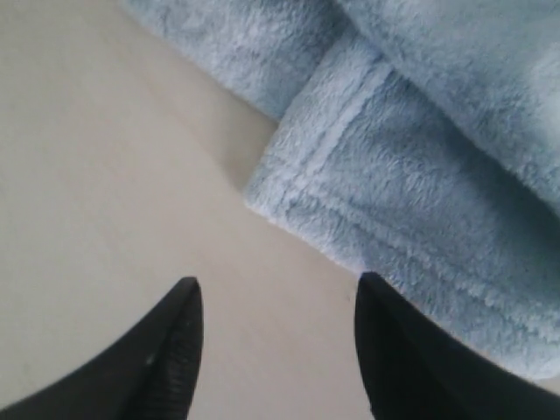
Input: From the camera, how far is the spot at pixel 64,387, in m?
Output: around 0.067 m
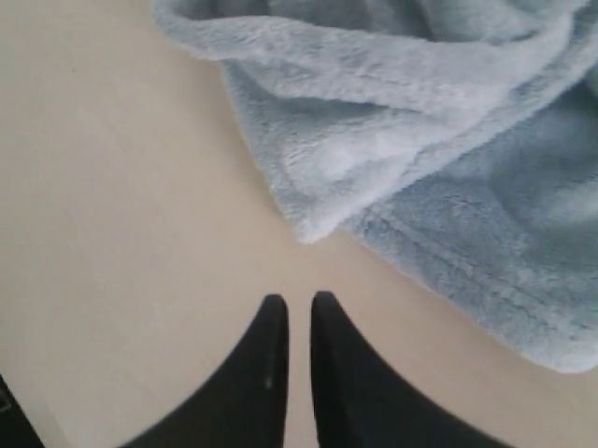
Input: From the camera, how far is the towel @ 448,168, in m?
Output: around 0.218 m
